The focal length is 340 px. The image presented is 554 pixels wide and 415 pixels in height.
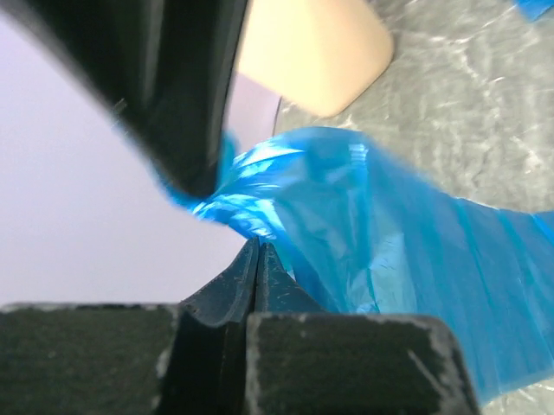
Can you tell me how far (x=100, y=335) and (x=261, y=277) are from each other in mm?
71

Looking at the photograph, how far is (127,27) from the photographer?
0.089 m

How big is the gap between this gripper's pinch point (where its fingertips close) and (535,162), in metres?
0.358

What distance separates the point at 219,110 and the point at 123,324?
0.089 meters

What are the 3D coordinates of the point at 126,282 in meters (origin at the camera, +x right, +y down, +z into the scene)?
(-0.245, 0.120, 0.555)

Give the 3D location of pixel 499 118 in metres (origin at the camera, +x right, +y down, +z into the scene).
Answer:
(0.266, -0.109, 0.399)

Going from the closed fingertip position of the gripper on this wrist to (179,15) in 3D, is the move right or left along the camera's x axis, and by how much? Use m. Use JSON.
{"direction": "left", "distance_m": 0.021}

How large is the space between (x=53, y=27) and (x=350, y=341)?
0.094 m

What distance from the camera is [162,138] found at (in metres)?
0.104

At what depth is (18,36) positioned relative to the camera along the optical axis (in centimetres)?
47.4

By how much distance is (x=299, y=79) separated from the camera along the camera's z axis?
53.2cm

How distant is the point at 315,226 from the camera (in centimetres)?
15.8

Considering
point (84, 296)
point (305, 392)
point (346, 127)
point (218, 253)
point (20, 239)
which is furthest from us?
point (218, 253)

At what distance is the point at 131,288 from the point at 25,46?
392 millimetres

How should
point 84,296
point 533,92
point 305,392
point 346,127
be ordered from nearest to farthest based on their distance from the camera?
point 305,392, point 533,92, point 84,296, point 346,127

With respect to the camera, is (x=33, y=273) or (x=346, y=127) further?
(x=346, y=127)

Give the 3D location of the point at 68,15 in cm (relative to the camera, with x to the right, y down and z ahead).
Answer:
(-5.0, -4.7, 8.0)

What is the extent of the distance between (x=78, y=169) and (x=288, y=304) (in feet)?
1.766

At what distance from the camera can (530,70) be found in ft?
1.271

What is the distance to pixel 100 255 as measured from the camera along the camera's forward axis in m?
0.531

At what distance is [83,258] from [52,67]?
29.1 cm

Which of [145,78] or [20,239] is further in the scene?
[20,239]

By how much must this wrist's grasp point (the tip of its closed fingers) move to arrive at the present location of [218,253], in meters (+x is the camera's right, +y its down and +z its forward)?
(-0.110, 0.071, 0.535)

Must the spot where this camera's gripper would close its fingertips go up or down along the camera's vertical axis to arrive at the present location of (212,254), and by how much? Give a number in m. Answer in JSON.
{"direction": "down", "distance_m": 0.072}

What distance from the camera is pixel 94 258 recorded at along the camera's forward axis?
0.525 m

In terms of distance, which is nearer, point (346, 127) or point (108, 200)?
point (108, 200)

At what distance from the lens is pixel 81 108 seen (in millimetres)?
523
